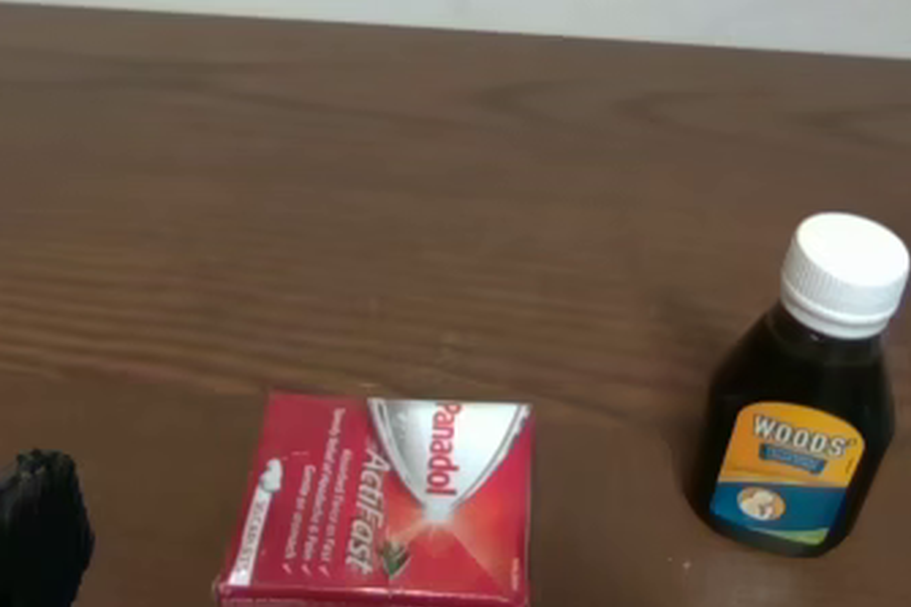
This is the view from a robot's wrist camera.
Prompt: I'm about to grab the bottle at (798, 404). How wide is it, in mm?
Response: It's about 48 mm across.

